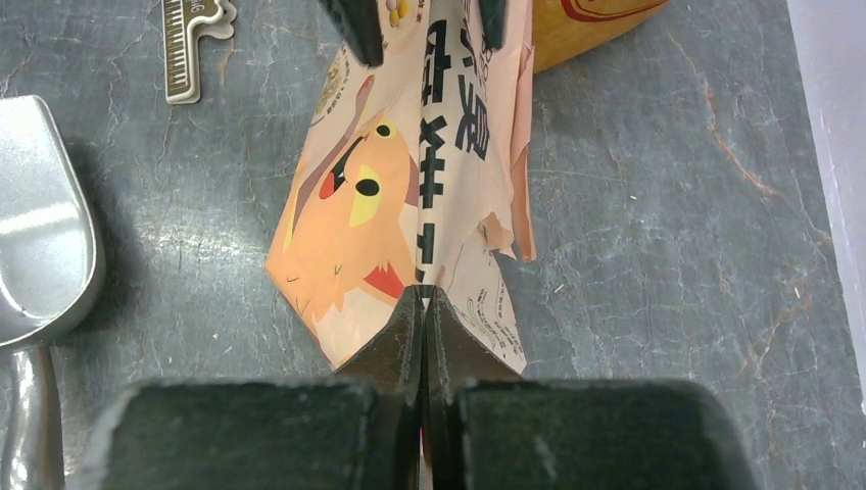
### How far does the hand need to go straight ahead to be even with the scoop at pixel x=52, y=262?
About 0.07 metres, forward only.

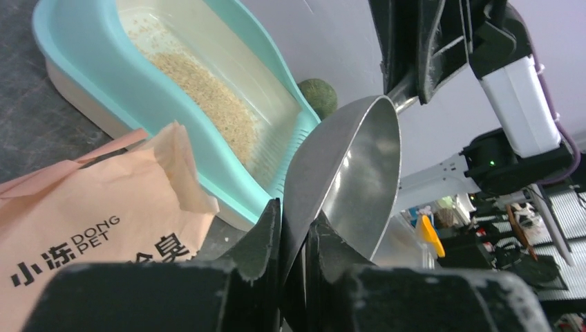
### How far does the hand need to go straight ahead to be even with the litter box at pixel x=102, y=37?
About 0.23 metres, forward only.

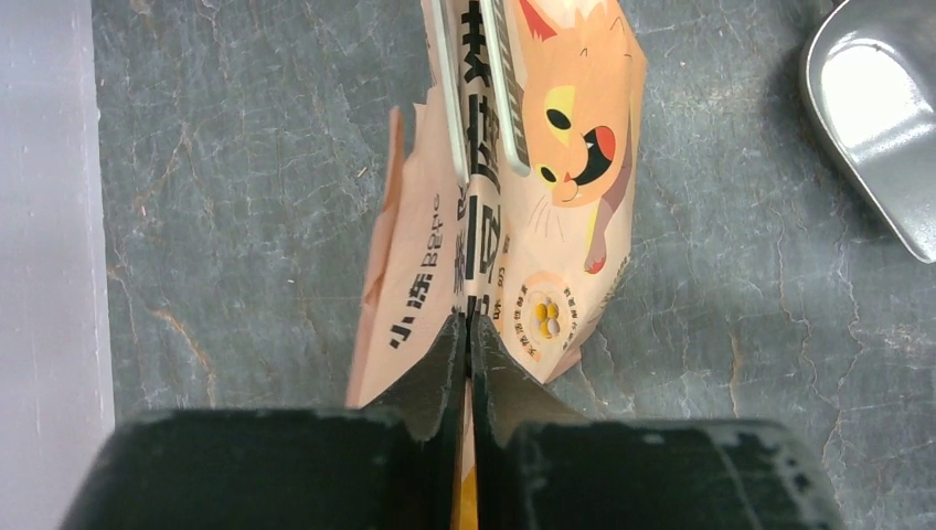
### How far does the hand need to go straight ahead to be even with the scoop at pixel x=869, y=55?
About 0.17 metres, forward only.

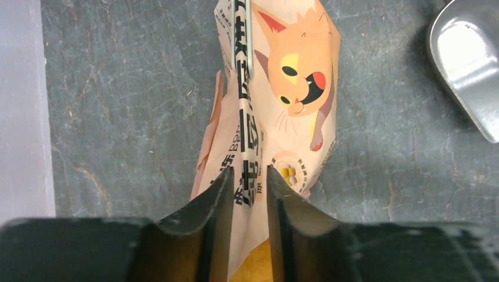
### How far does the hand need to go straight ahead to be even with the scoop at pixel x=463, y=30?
About 0.17 metres, forward only.

